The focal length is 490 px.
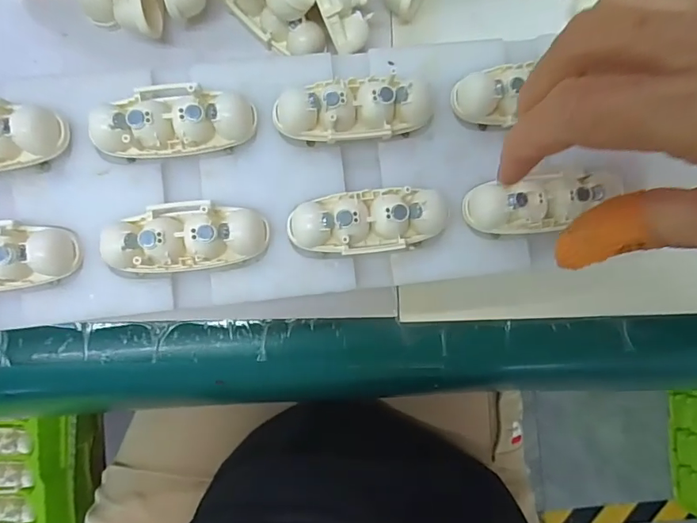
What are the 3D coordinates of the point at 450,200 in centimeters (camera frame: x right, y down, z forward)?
(4.2, -2.6, 20.4)

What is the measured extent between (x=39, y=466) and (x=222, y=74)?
0.402 meters

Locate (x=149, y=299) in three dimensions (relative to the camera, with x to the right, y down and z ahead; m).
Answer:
(-0.079, 0.015, 0.195)

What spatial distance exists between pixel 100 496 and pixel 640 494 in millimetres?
1140

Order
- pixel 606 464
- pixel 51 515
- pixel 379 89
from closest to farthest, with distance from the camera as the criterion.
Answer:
pixel 379 89 → pixel 51 515 → pixel 606 464

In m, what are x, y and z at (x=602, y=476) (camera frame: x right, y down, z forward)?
(0.561, 0.475, 1.082)

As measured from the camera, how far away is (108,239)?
183 mm

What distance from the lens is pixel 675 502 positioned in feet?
3.534

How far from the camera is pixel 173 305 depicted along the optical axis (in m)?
0.196

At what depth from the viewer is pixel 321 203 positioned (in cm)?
19.6

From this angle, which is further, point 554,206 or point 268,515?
point 268,515

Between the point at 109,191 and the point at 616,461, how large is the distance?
1.217 meters

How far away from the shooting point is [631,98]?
0.396ft

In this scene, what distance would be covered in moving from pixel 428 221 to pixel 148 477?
0.279 m

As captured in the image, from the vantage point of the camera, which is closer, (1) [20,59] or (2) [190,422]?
(1) [20,59]

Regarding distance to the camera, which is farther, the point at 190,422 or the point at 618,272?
the point at 190,422

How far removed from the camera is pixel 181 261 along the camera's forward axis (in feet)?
0.624

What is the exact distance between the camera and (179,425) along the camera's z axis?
340mm

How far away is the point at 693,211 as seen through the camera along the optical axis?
0.142 meters

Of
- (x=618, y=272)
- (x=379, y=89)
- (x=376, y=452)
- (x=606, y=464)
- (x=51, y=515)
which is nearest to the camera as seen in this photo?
(x=379, y=89)

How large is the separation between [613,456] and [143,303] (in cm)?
118.4

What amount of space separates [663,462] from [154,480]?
114.8 cm

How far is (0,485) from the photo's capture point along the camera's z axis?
0.432 metres
